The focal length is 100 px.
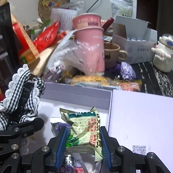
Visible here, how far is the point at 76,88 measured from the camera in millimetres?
205

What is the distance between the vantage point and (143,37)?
432mm

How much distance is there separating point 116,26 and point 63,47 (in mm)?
244

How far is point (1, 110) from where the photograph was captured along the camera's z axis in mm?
93

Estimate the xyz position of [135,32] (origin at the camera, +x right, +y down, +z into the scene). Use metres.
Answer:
(0.217, -0.250, 0.389)

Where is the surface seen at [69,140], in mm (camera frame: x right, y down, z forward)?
(-18, 57, 99)

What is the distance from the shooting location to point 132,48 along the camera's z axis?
1.130 feet

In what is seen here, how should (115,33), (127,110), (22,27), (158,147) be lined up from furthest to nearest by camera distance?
(115,33) > (22,27) > (127,110) > (158,147)

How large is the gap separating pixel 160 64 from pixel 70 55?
368 millimetres

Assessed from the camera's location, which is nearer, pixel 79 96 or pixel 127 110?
pixel 127 110

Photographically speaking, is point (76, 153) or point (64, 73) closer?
point (76, 153)

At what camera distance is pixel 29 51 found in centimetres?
21.2

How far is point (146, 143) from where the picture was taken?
0.10m

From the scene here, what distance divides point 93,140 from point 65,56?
154mm

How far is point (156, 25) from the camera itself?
2399 millimetres

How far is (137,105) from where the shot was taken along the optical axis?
0.506ft

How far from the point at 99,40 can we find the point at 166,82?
11.36 inches

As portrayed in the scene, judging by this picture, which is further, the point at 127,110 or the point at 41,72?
the point at 41,72

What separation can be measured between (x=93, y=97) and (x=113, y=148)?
137 mm

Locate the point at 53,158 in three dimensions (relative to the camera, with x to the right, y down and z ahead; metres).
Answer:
(-0.025, 0.053, 0.061)

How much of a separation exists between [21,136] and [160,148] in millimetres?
172

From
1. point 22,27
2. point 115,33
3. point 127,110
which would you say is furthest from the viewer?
point 115,33

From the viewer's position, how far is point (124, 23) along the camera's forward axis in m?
0.33
